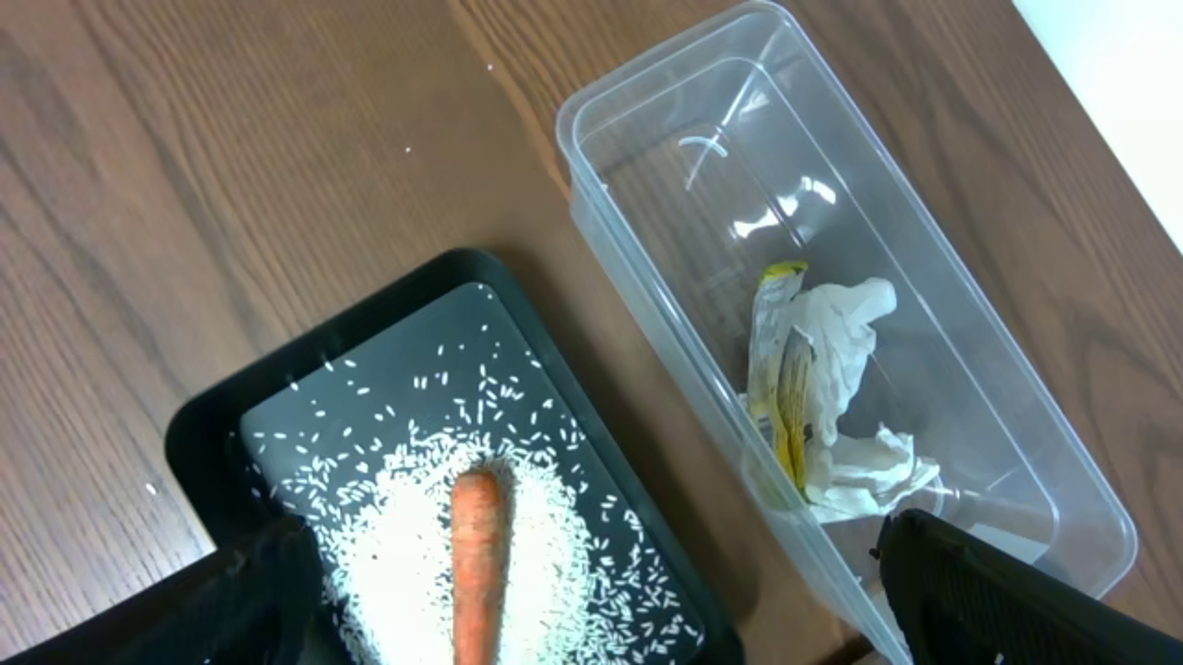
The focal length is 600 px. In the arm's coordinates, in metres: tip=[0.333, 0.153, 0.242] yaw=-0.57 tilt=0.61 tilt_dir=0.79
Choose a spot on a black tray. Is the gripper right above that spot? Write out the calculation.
Black tray: pixel (215, 459)
Spot straight below the gripper: (527, 453)
Error right in the image ≈ -0.165 m
Error up in the image ≈ -0.004 m
Image right, in the arm's axes = (cos(yaw), sin(yaw)) = (cos(-0.57), sin(-0.57)) = (0.842, -0.540)
Image up, in the arm's axes = (-sin(yaw), cos(yaw)) = (0.540, 0.842)
Move = error right × image right + error up × image up = -0.165 × (0.842, -0.540) + (-0.004) × (0.540, 0.842) = (-0.141, 0.086) m
Goal = tip + move = (0.333, 0.153) + (-0.141, 0.086) = (0.192, 0.239) m
Length of the move = √((-0.141)² + 0.086²) = 0.165 m
Lined up (within 0.02 m)? 0.165 ≥ 0.02, so no
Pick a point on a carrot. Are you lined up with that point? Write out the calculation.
Carrot: pixel (477, 505)
Spot straight below the gripper: (527, 453)
Error right in the image ≈ -0.026 m
Error up in the image ≈ -0.025 m
Image right, in the arm's axes = (cos(yaw), sin(yaw)) = (cos(-0.57), sin(-0.57)) = (0.842, -0.540)
Image up, in the arm's axes = (-sin(yaw), cos(yaw)) = (0.540, 0.842)
Move = error right × image right + error up × image up = -0.026 × (0.842, -0.540) + (-0.025) × (0.540, 0.842) = (-0.035, -0.007) m
Goal = tip + move = (0.333, 0.153) + (-0.035, -0.007) = (0.298, 0.146) m
Length of the move = √((-0.035)² + (-0.007)²) = 0.036 m
Lined up (within 0.02 m)? 0.036 ≥ 0.02, so no
